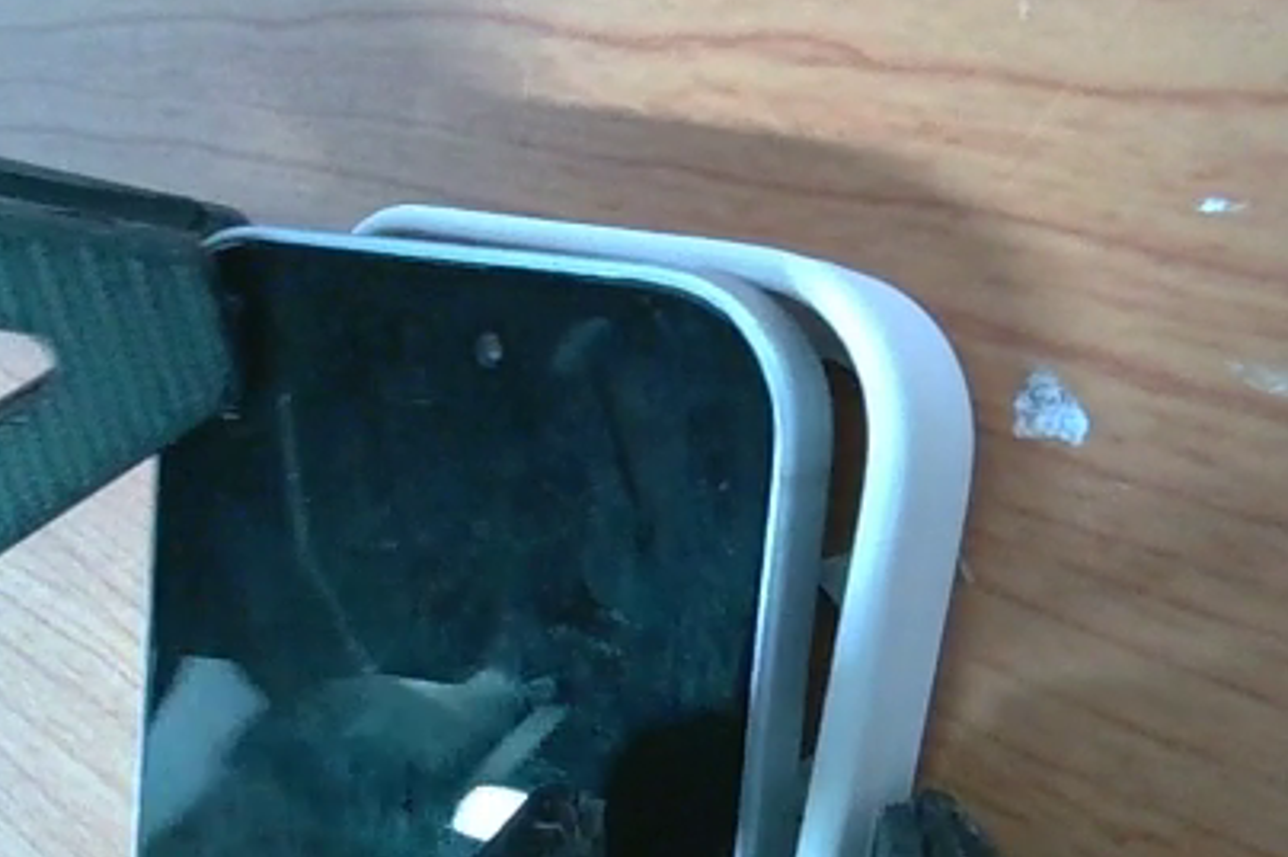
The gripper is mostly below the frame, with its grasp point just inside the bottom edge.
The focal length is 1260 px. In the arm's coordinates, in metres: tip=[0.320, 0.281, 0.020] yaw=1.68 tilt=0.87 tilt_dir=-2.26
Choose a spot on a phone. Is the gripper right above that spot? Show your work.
Phone: at (487, 545)
Where the gripper would land: (749, 835)
Error right in the image ≈ -0.019 m
Error up in the image ≈ 0.022 m
Image right, in the arm's axes = (cos(yaw), sin(yaw)) = (cos(1.68), sin(1.68)) = (-0.109, 0.994)
Image up, in the arm's axes = (-sin(yaw), cos(yaw)) = (-0.994, -0.109)
Move = error right × image right + error up × image up = -0.019 × (-0.109, 0.994) + 0.022 × (-0.994, -0.109) = (-0.020, -0.021) m
Target = tip + move = (0.320, 0.281) + (-0.020, -0.021) = (0.300, 0.260) m
Distance to move = √((-0.020)² + (-0.021)²) = 0.029 m
Lined up (within 0.02 m)? 0.029 ≥ 0.02, so no
